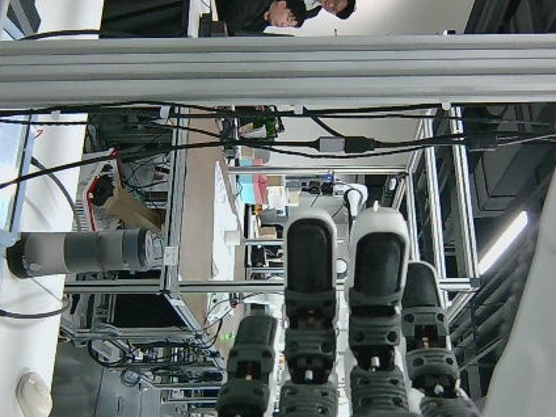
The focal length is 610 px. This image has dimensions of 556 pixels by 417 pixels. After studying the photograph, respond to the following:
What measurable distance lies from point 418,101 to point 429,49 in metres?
0.05

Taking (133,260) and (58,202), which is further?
(58,202)

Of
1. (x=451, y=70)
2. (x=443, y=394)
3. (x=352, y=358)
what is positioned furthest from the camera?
(x=451, y=70)

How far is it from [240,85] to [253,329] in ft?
1.36

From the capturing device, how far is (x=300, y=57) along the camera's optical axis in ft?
1.93

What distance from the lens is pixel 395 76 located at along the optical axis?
585mm

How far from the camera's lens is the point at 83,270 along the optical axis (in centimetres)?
105.6

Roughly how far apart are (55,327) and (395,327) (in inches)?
43.71

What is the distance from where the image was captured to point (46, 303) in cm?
116.1

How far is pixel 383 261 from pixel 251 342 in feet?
0.17

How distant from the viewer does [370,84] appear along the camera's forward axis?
58.6 centimetres

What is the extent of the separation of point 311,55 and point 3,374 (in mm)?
738

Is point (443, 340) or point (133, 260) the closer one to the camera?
point (443, 340)

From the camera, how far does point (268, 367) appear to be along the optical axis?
7.84 inches

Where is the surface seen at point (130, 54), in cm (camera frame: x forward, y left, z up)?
(59.6, 13.9, 14.5)

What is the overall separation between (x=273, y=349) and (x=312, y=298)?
0.074ft

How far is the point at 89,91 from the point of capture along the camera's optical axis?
59.2cm

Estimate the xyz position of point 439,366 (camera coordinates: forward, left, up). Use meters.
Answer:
(0.196, -0.054, -0.052)

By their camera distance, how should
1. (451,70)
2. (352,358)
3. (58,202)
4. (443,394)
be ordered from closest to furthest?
(443,394) → (352,358) → (451,70) → (58,202)

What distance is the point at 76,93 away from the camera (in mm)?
592

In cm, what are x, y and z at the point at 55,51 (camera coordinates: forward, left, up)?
(59.7, 20.9, 14.7)

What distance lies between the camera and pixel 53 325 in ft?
3.88

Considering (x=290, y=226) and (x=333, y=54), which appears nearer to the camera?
(x=290, y=226)
